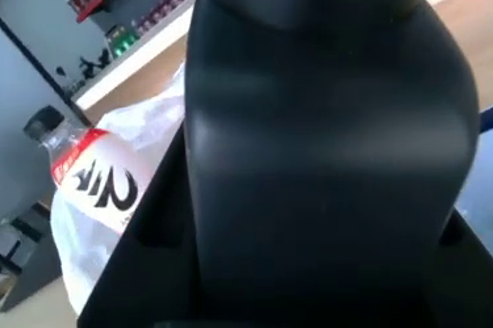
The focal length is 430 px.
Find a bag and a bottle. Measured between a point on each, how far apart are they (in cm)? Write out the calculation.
Bag: at (143, 122), depth ≈ 39.6 cm
Bottle: at (100, 172), depth ≈ 33.8 cm
Offset in the image plane ≈ 4.5 cm
Depth offset = 39.6 − 33.8 = 5.8 cm
Total distance = √(offset in the image plane² + depth offset²) = √(4.5² + 5.8²) = 7.3 cm
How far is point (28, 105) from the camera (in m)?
0.635
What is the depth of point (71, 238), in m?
0.397
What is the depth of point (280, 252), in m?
0.064
